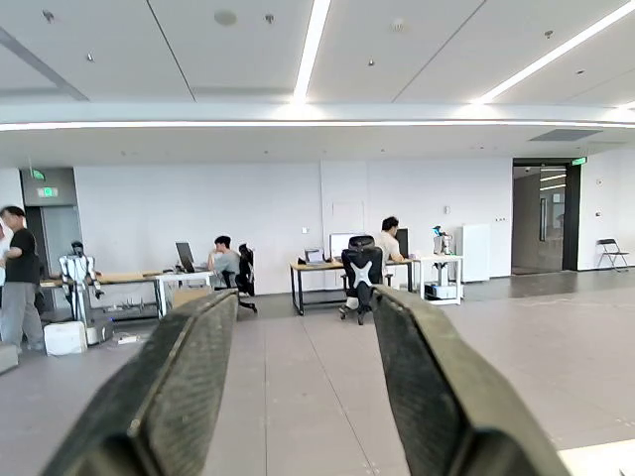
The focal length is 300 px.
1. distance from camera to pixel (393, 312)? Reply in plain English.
Maybe 3.0 inches.
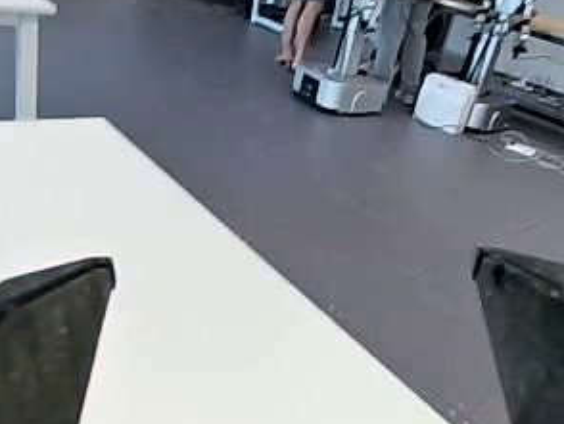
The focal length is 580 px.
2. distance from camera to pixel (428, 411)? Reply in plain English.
Maybe 16.0 inches.
